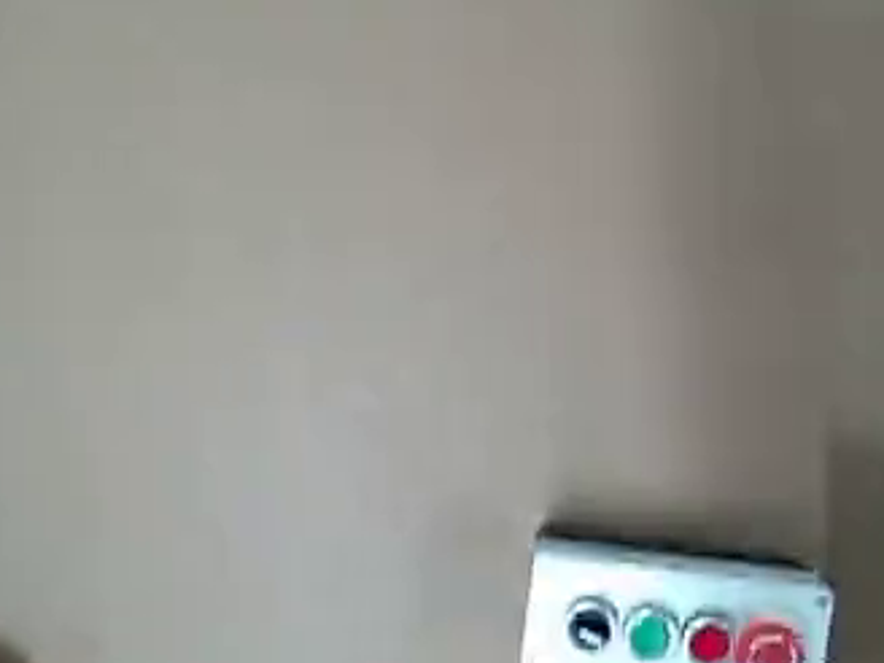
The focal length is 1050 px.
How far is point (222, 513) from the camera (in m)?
0.656
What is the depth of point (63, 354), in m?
0.648
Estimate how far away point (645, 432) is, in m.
0.649
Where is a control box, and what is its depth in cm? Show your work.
Position in the image: (650, 621)
Endpoints: (529, 605), (826, 641)
Size in pixels = √((826 − 529)² + (641 − 605)²) = 299 px
Real size ≈ 16.9 cm
Depth = focal length × real size ÷ size in pixels = 1050 × 16.9 ÷ 299 = 59.3 cm
